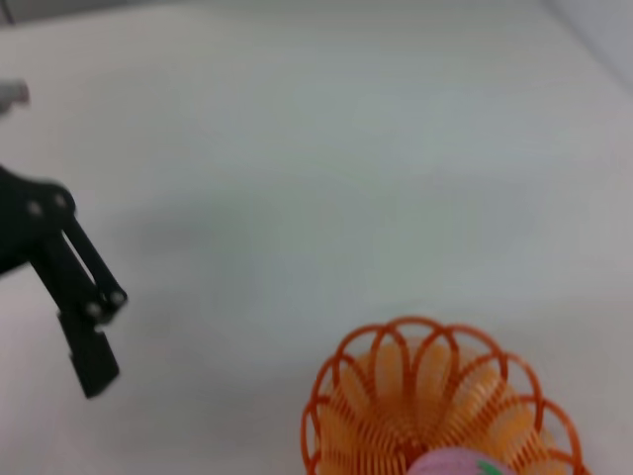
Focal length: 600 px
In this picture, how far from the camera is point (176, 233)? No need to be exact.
40 centimeters
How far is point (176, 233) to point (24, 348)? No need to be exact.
11 centimeters
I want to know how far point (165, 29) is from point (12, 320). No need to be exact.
32 centimeters
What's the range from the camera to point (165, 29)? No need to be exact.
57 centimeters
